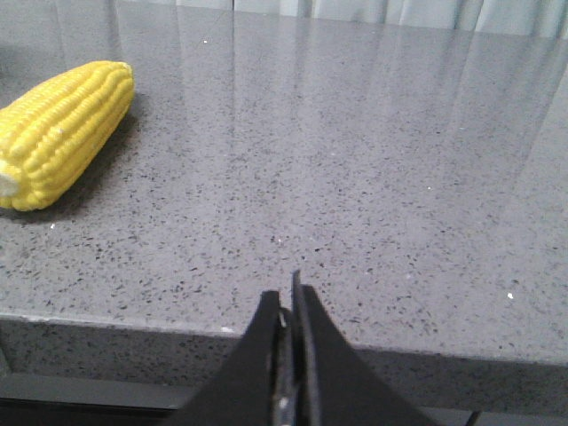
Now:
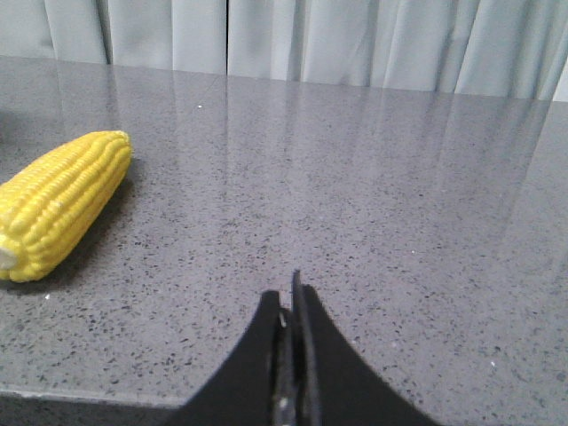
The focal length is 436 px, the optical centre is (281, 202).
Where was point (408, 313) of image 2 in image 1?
[423, 247]
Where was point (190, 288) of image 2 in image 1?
[198, 220]
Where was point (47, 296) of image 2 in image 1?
[52, 226]
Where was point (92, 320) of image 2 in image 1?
[99, 249]
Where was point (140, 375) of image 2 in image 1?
[149, 301]
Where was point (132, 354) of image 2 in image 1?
[140, 281]
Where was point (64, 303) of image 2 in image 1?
[69, 232]
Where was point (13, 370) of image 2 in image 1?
[19, 295]
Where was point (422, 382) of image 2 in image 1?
[437, 313]
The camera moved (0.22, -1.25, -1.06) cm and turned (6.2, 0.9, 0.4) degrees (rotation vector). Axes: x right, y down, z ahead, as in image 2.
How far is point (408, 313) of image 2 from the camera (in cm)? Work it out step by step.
Match in image 1: (423, 247)
Lens distortion: small
Without the rotation = (423, 247) rotated by (-6.2, -0.9, -0.4) degrees = (418, 294)
Disparity in y = 294 − 313 = -19 px
Pixels from centre = 294 − 202 = 92 px
Depth = (focal length × move down − pixels from centre × move ahead) / disparity = (436 × (-1.25) − 92 × (-1.06)) / (-19) = (-545 − (-97.52)) / (-19) = -447.48 / (-19) = 23.6 cm
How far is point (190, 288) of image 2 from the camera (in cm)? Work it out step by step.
Match in image 1: (198, 220)
Lens distortion: small
Without the rotation = (198, 220) rotated by (-6.2, -0.9, -0.4) degrees = (190, 268)
Disparity in y = 268 − 288 = -20 px
Pixels from centre = 268 − 202 = 66 px
Depth = (focal length × move down − pixels from centre × move ahead) / disparity = (436 × (-1.25) − 66 × (-1.06)) / (-20) = (-545 − (-69.96)) / (-20) = -475.04 / (-20) = 23.8 cm
